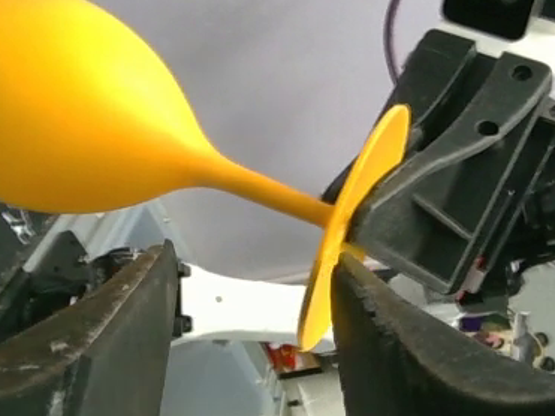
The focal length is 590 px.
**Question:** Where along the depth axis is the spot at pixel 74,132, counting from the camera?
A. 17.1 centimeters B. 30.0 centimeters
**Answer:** A. 17.1 centimeters

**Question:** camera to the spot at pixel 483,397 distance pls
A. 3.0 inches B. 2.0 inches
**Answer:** B. 2.0 inches

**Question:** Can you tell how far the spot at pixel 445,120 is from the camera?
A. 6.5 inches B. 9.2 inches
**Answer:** B. 9.2 inches

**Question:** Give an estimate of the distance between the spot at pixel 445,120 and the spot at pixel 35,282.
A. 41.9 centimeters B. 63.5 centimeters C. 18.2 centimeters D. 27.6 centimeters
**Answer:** A. 41.9 centimeters

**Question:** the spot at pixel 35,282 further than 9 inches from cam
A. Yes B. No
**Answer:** A. Yes

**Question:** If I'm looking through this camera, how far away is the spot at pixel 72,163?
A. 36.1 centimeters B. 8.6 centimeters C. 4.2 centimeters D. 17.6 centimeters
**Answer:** D. 17.6 centimeters

